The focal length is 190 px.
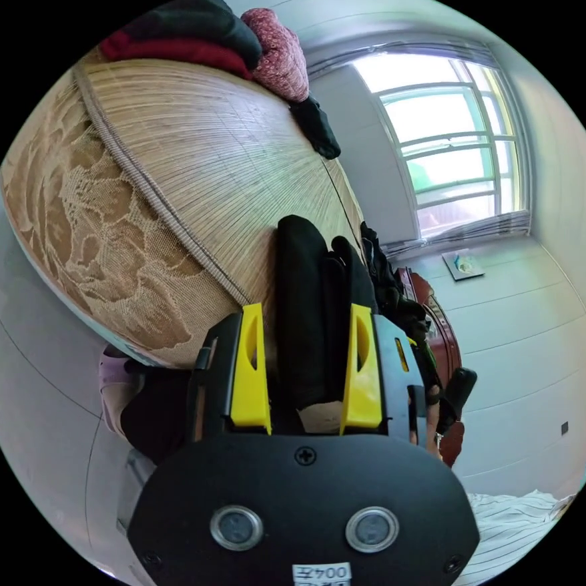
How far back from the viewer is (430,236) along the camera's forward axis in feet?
13.90

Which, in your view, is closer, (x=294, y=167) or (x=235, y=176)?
(x=235, y=176)

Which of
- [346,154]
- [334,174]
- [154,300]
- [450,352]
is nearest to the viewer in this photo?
[154,300]

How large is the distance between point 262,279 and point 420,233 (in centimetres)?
552.9

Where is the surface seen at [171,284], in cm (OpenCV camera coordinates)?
(-20.9, -1.8, 28.8)

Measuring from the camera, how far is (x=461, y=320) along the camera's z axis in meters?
2.85

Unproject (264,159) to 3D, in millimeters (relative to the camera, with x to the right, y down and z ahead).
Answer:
(-107, -472, 573)

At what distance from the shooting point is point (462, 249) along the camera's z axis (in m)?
3.96

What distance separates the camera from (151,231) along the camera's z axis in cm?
24.5

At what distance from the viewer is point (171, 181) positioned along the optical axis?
0.27m

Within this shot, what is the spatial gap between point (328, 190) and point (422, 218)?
179.82 inches

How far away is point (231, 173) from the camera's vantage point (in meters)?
0.41

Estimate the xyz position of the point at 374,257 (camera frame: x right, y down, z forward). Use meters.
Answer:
(0.872, -0.395, 1.900)

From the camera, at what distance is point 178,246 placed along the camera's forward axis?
0.28 m

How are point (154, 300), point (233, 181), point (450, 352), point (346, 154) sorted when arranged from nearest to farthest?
1. point (154, 300)
2. point (233, 181)
3. point (450, 352)
4. point (346, 154)

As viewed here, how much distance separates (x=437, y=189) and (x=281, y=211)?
17.443 feet

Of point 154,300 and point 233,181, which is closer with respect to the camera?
point 154,300

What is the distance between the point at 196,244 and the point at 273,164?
0.53 metres

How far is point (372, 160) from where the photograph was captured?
340.7cm

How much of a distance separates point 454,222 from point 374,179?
8.712 ft

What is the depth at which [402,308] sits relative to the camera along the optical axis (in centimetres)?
162.9

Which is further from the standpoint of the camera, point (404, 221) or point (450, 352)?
point (404, 221)

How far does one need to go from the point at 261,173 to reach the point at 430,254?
19.081 ft
